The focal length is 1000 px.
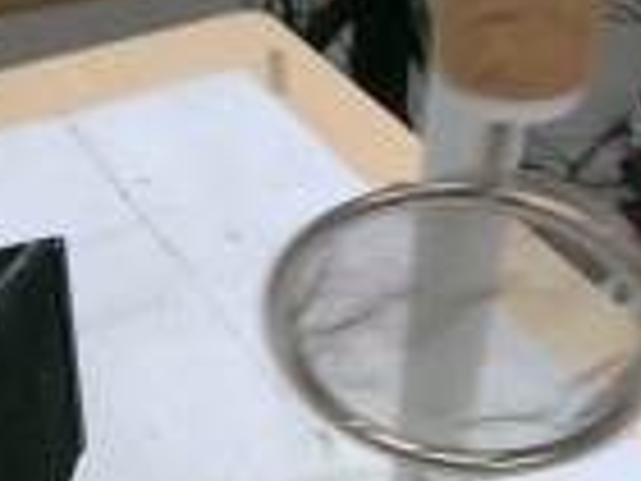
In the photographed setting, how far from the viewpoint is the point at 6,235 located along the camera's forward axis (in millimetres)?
571

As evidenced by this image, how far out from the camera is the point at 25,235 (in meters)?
0.57

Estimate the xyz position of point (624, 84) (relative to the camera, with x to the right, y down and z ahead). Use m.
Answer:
(0.617, -0.315, 2.001)

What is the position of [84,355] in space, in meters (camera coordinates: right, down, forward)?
(-0.118, 0.058, 0.502)

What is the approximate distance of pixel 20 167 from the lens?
24.56 inches

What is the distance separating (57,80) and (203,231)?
8.66 inches

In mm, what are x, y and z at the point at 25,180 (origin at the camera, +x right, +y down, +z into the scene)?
(-179, -36, 613)

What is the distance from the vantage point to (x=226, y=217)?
59.0cm

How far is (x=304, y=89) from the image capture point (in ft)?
2.37

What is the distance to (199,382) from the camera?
19.27 inches

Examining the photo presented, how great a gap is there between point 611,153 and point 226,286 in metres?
1.42

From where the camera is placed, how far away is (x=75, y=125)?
66.1 cm

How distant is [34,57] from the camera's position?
1967 mm

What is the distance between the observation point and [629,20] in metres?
2.21
